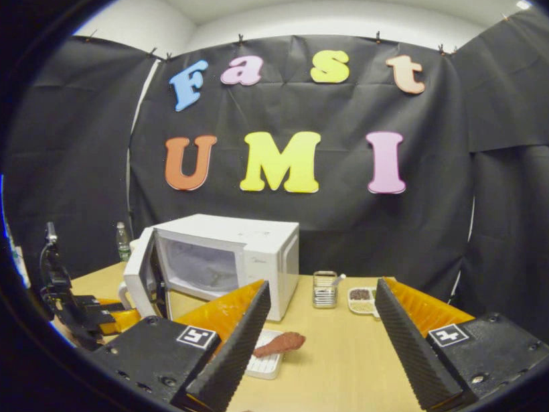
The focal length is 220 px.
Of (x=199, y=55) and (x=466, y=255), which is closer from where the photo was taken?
(x=466, y=255)

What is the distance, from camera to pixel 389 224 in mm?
861

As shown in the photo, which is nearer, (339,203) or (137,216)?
(339,203)

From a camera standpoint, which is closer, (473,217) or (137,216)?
(473,217)

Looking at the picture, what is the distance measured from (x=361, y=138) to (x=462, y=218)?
0.661 m

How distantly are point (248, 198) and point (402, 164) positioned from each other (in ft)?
2.392

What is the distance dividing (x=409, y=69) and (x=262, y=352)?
4.664ft

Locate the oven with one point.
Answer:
[231,260]

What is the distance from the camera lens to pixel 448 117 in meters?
0.699

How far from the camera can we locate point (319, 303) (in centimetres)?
59.3

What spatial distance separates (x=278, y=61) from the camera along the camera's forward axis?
36.00 inches

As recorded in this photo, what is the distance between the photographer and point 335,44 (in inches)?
32.98

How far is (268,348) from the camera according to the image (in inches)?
13.78

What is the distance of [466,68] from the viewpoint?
0.530 m

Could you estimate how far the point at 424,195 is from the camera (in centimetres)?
80.6

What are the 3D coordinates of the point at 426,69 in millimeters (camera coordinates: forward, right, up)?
(703, 769, 846)

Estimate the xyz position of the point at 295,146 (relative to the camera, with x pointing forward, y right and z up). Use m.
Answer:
(0.937, 0.090, 0.306)

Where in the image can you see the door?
(141, 281)

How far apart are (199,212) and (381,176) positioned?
905 millimetres
